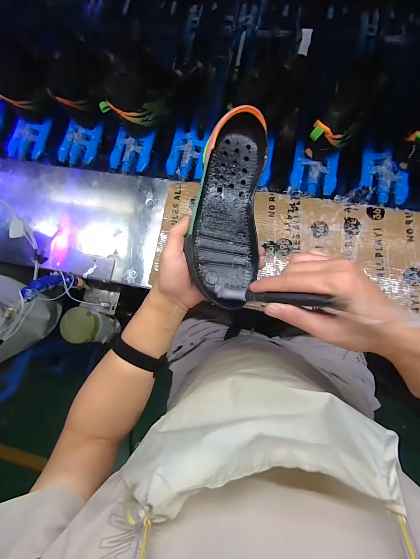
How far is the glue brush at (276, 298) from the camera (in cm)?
27.0
